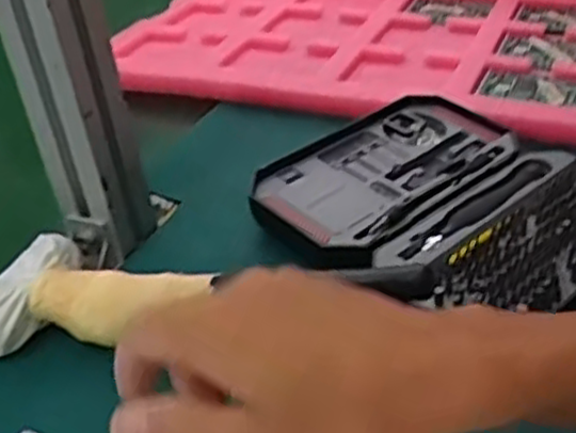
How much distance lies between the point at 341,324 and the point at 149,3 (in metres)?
1.334

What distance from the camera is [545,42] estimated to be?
690mm

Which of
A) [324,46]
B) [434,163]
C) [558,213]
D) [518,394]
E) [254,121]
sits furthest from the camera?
[324,46]

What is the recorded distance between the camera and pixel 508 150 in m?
0.519

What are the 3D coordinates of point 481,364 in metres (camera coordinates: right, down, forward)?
(0.066, 0.050, 0.259)

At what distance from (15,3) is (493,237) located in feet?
0.945

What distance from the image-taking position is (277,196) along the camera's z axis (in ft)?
1.620

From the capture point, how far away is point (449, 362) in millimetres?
261

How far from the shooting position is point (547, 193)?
0.469 m

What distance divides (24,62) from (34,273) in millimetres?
115

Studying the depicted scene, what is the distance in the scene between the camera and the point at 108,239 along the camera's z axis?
1.589ft

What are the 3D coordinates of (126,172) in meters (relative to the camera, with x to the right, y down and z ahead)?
(-0.098, -0.027, 0.485)

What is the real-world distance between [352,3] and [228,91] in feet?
0.701

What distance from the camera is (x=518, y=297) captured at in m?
0.406

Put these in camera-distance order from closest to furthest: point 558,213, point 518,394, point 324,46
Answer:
point 518,394 → point 558,213 → point 324,46

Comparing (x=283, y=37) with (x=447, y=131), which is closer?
(x=447, y=131)

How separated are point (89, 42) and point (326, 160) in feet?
0.573

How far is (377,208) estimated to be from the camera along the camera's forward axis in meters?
0.486

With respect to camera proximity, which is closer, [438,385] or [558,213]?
[438,385]

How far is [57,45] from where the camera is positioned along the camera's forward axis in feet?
1.369

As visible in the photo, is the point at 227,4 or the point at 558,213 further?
the point at 227,4

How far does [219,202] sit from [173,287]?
0.489ft

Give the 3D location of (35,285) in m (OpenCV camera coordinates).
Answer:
(-0.132, 0.036, 0.428)
